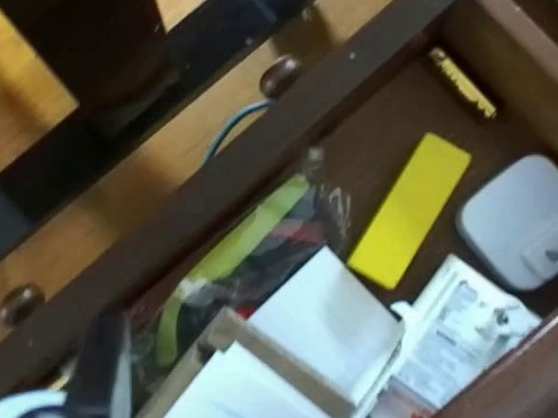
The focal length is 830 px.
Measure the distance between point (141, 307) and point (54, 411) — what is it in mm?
318

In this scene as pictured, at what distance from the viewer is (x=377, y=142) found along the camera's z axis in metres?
0.464

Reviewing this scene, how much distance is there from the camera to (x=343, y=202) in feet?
1.480

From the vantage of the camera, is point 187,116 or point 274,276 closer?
point 274,276

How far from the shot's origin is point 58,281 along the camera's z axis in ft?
3.282

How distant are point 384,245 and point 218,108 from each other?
0.612 m

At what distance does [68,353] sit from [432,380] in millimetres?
181

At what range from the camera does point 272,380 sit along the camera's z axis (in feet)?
1.297

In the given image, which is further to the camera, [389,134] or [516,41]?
[389,134]

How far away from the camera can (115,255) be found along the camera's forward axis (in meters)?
0.383

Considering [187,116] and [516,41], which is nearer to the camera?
[516,41]

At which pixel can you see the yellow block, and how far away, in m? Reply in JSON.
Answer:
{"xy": [410, 210], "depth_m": 0.455}

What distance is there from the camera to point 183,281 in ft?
1.380

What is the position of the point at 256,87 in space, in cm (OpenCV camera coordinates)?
(-3.0, -15.0, 103.4)

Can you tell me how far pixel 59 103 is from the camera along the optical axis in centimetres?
102.0

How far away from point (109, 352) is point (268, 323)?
11.50 inches

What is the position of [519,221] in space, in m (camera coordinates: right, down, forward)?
(0.123, 0.007, 0.446)

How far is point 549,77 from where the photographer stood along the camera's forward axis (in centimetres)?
40.3
